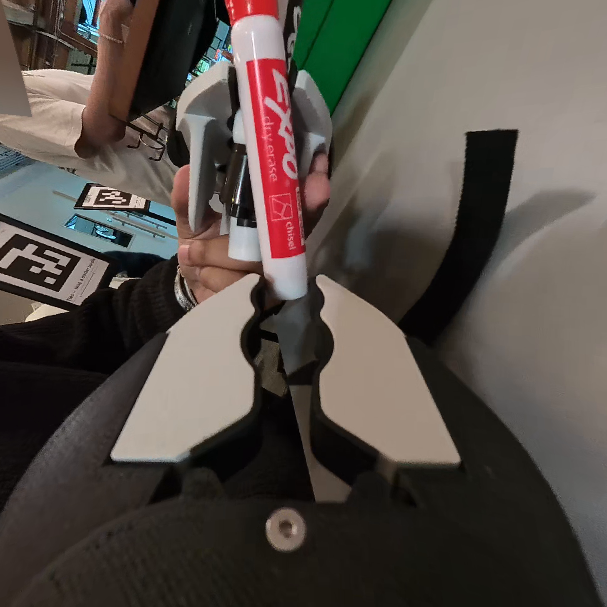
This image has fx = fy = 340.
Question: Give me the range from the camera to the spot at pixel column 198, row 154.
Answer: 13.8 cm.

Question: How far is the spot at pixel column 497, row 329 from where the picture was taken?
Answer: 13.1 cm.

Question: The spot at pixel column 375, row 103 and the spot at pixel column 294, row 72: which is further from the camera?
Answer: The spot at pixel column 375, row 103.

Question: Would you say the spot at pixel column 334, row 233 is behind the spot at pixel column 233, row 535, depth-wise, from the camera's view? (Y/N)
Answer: Y.

